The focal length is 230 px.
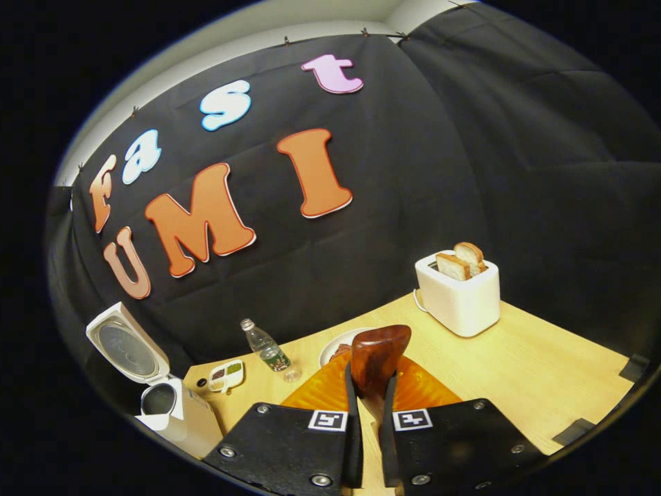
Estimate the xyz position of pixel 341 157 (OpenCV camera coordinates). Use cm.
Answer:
(2.6, -31.4, 62.5)

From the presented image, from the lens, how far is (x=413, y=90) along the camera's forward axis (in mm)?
574

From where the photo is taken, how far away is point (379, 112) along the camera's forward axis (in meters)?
0.596

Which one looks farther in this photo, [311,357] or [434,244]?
[434,244]

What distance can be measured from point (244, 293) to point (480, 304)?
0.665m

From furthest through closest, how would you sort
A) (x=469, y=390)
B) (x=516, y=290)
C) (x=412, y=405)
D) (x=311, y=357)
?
(x=516, y=290) → (x=311, y=357) → (x=469, y=390) → (x=412, y=405)

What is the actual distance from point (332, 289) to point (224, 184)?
20.17 inches

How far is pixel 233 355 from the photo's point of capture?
724 mm

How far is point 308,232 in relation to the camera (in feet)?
2.180

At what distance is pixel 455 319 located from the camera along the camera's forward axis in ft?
1.219

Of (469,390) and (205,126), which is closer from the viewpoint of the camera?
(469,390)

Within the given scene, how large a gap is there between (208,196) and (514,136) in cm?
95.3

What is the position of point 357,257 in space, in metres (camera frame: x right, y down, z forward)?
(0.083, 0.036, 0.692)

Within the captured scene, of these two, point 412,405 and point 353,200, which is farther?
point 353,200

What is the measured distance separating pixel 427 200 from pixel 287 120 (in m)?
0.554

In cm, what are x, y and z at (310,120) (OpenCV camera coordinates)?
(-8.3, -45.2, 58.9)

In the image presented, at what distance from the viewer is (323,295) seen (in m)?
0.706

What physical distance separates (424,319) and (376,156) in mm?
570

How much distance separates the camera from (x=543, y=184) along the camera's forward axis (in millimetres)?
378

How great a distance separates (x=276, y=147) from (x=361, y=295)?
608 millimetres

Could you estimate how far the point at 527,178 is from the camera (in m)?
0.426

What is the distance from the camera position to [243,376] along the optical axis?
545 millimetres

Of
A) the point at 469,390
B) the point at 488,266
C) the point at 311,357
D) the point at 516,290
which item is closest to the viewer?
the point at 469,390
